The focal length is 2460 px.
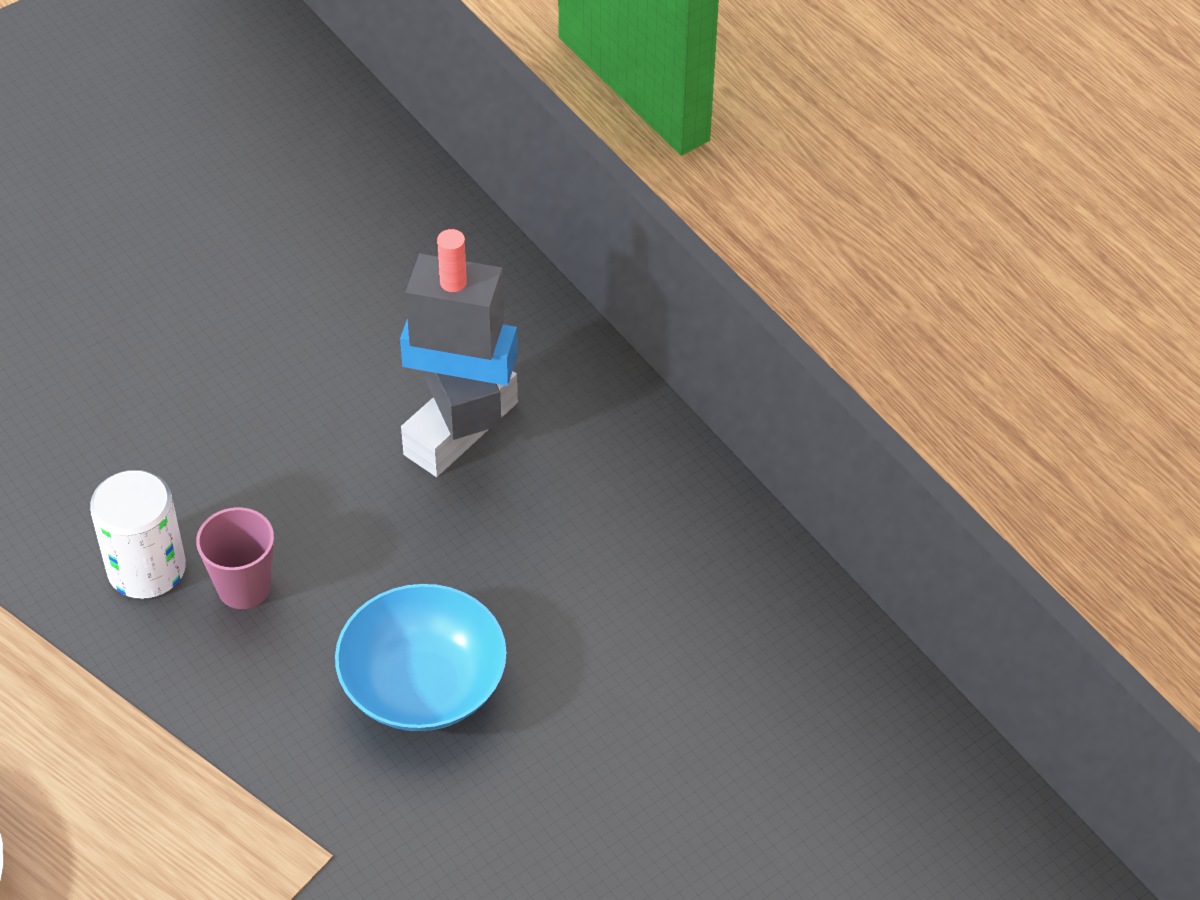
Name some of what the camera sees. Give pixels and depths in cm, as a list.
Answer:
- can (138, 534): 222.3 cm
- cylinder (452, 260): 222.3 cm

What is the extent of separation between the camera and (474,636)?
2258 mm

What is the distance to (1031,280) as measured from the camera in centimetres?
370.8

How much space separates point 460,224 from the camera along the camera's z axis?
2.603 metres

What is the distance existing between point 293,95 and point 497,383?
55.6 centimetres

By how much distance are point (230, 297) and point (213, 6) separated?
446 millimetres

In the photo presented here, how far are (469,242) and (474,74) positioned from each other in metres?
0.182

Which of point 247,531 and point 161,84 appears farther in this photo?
point 161,84

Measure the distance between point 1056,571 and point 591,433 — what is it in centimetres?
115.7

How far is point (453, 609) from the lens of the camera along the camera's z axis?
2265mm

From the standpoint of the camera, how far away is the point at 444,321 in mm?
2276

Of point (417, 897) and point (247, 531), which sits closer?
point (417, 897)

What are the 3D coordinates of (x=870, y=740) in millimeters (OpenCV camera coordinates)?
(244, 262, 2218)

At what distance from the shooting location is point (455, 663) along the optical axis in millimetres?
2260

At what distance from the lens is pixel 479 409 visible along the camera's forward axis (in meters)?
2.346

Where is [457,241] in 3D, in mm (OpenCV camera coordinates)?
(-129, -188, 2217)

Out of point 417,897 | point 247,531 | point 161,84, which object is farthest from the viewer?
point 161,84

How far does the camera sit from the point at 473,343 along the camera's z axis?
2.292 meters
